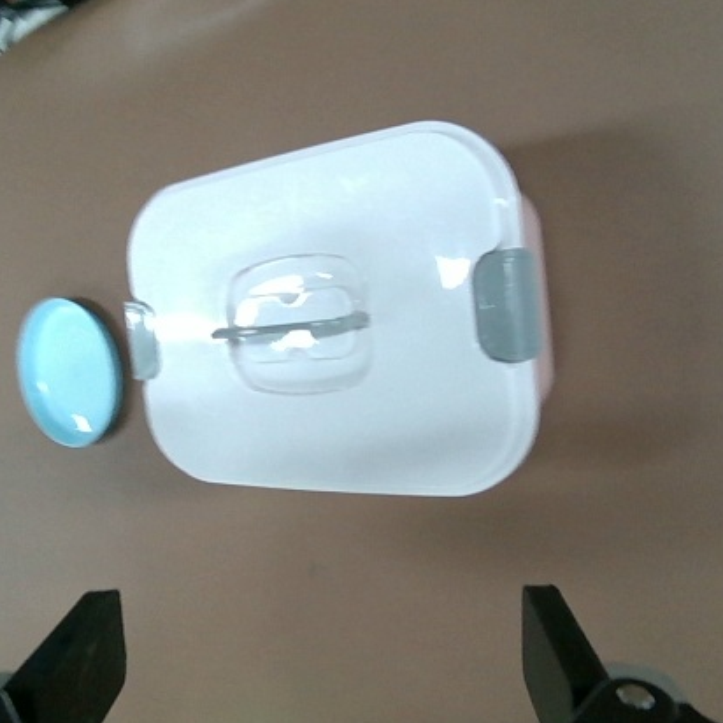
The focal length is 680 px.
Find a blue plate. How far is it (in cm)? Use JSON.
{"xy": [69, 367], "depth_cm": 83.2}
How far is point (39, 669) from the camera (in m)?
0.116
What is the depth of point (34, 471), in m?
0.921
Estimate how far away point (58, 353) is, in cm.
83.8
